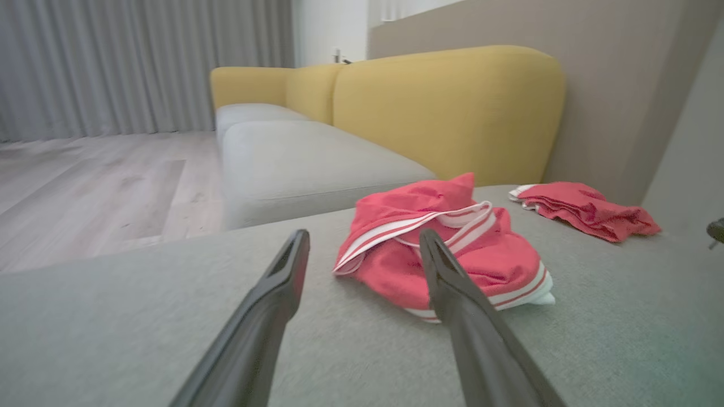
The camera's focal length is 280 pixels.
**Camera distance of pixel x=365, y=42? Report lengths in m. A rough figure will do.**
About 1.75 m.

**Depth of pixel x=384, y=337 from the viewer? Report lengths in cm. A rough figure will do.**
About 21 cm.

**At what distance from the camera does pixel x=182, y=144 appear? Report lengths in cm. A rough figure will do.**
About 245 cm.

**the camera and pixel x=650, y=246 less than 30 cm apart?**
No.

